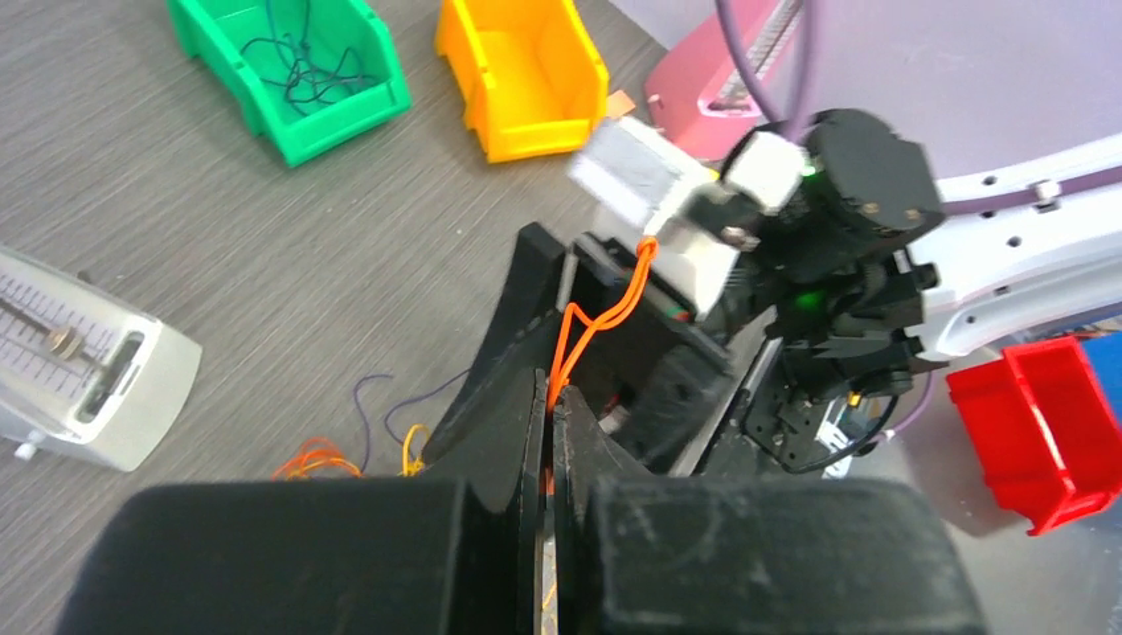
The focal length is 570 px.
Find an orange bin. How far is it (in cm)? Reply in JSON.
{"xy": [516, 45], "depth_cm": 60.1}
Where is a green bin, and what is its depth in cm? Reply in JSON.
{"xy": [258, 40], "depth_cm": 50.2}
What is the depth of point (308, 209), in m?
0.468
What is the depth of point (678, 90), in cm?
59.6
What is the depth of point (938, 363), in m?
0.431
